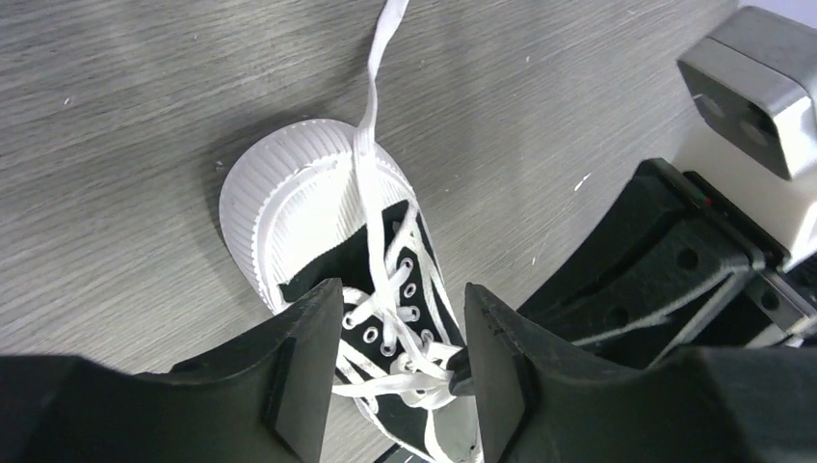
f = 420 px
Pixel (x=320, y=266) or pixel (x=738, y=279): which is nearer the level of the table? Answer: Pixel (x=320, y=266).
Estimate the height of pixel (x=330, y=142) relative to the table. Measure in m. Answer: 0.032 meters.
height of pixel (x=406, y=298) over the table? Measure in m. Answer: 0.047 meters.
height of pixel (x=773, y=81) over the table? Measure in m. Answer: 0.153 meters.
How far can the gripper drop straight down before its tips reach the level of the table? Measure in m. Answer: 0.089 meters.
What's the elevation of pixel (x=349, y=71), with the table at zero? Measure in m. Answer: 0.000 meters.
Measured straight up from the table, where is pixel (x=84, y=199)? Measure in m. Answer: 0.000 meters.
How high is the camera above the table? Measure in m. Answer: 0.183 meters.
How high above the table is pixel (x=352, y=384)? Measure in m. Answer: 0.056 meters.
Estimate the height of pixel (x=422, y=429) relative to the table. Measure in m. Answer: 0.072 meters.
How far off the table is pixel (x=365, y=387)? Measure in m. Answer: 0.061 meters.
